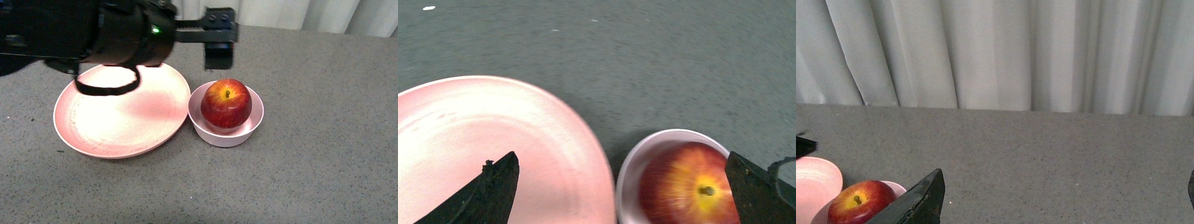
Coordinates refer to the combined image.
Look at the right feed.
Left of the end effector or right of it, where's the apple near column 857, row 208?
left

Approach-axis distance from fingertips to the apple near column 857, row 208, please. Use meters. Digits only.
0.17

